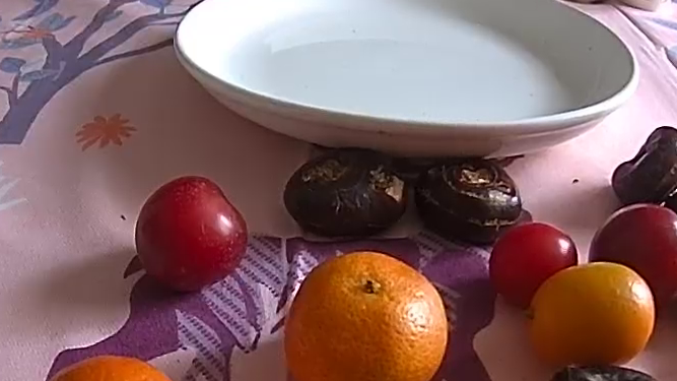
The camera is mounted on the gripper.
### Would a rightward swipe starting at the dark brown fruit at (x=467, y=199), as seen by the camera, head toward the dark red round fruit at (x=191, y=232)?
No

### If the arm swaps the places of the dark red round fruit at (x=191, y=232) and the dark brown fruit at (x=467, y=199), which way does the dark brown fruit at (x=467, y=199) travel in the image, right or left?
Left

